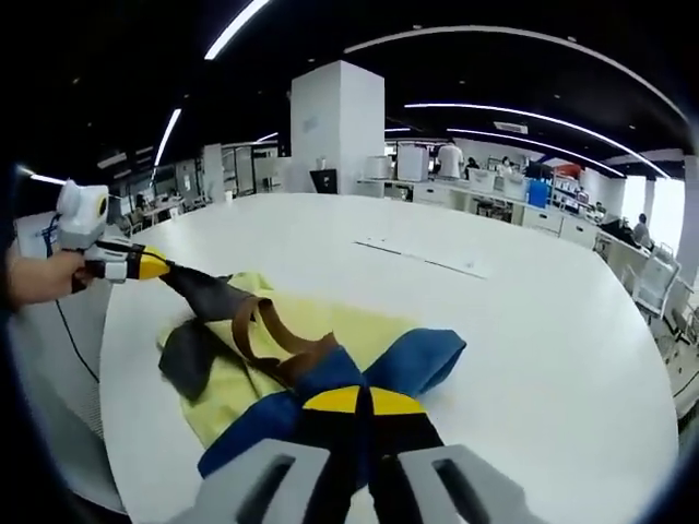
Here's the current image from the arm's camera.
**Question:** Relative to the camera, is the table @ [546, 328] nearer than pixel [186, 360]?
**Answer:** No.

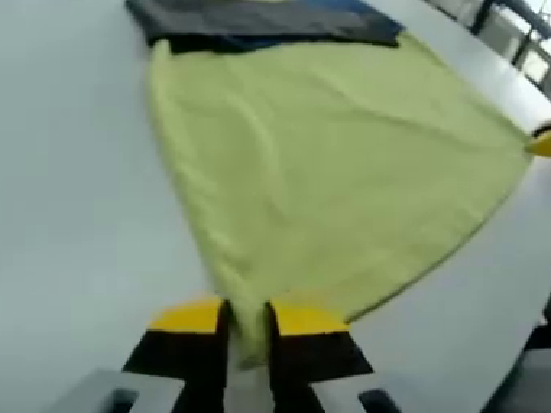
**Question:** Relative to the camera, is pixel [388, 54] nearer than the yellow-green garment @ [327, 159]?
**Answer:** No.

